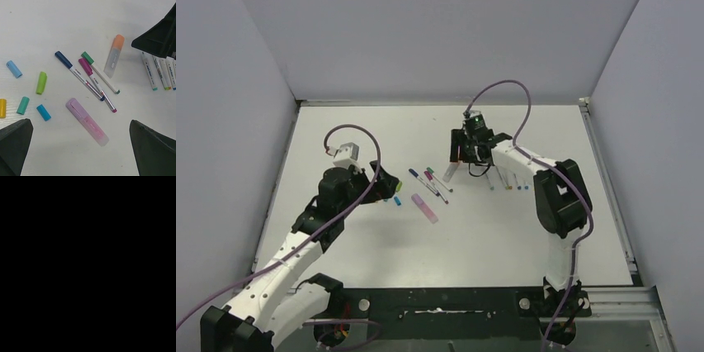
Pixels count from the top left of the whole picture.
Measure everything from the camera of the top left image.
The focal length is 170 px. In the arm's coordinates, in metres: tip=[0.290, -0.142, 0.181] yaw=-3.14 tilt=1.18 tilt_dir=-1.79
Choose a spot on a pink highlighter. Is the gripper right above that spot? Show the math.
Pink highlighter: at (87, 122)
Spot straight below the gripper: (37, 132)
Error right in the image ≈ 0.092 m
Error up in the image ≈ 0.024 m
Image right, in the arm's axes = (cos(yaw), sin(yaw)) = (cos(-3.14), sin(-3.14)) = (-1.000, -0.002)
Image up, in the arm's axes = (-sin(yaw), cos(yaw)) = (0.002, -1.000)
Move = error right × image right + error up × image up = 0.092 × (-1.000, -0.002) + 0.024 × (0.002, -1.000) = (-0.092, -0.024) m
New position = tip + move = (0.290, -0.142) + (-0.092, -0.024) = (0.198, -0.166) m
Length of the move = √((-0.092)² + (-0.024)²) = 0.095 m
Lined up (within 0.02 m)? 0.095 ≥ 0.02, so no
